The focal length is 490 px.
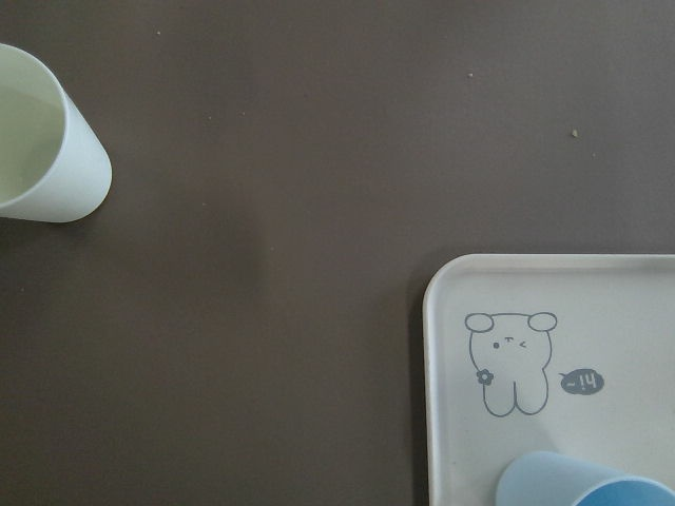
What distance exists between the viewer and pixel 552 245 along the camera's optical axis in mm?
318

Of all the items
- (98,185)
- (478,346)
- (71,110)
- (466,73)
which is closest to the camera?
(71,110)

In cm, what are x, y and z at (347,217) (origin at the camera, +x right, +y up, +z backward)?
(0.6, 2.4, -30.7)

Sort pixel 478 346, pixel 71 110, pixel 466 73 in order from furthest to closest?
pixel 466 73
pixel 478 346
pixel 71 110

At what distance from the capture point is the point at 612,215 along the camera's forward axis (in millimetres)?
325

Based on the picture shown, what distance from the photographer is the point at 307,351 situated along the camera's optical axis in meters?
0.294

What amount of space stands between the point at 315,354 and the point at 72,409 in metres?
0.141

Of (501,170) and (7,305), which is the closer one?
(7,305)

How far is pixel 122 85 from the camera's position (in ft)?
0.996

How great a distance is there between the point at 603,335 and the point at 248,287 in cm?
22.6

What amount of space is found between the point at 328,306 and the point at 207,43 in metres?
0.183

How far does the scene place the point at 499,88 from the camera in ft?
1.077

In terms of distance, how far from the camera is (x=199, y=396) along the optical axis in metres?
0.285

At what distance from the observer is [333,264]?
302 millimetres

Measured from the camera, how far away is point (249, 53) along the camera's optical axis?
314 mm

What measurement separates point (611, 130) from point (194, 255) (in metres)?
0.287

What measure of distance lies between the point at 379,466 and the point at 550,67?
0.283 meters

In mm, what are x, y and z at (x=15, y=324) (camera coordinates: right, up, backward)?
(-185, -39, -281)

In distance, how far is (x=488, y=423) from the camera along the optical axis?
11.72 inches

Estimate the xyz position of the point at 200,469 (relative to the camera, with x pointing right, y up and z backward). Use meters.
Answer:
(-0.078, -0.122, -0.281)

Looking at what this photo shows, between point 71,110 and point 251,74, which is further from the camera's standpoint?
point 251,74

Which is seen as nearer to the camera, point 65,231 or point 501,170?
point 65,231

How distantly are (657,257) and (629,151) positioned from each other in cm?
7.4
